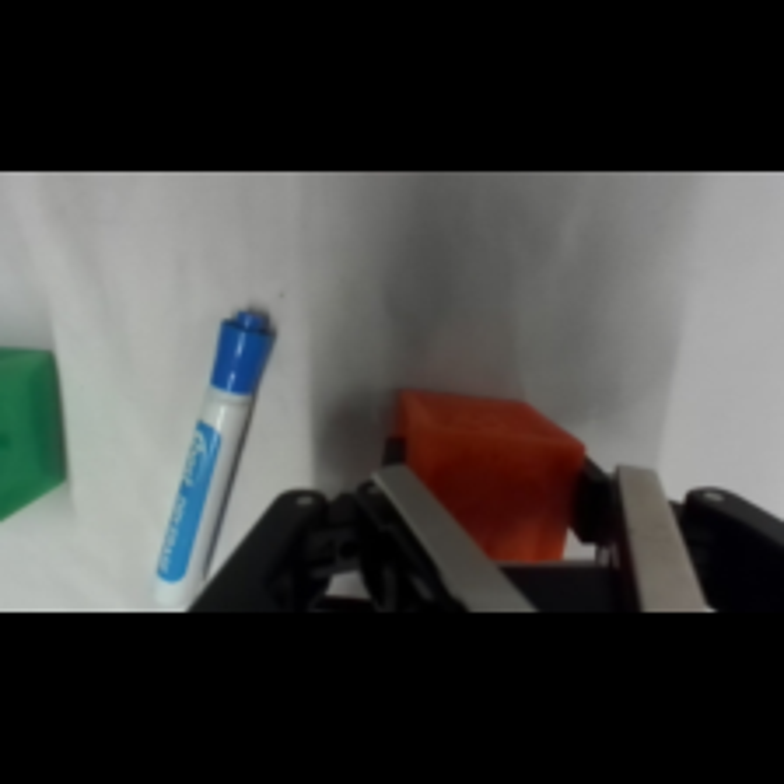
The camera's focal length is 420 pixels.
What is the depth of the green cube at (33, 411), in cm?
15.4
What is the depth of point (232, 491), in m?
0.17
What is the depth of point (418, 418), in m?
0.13
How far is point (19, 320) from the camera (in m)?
0.16
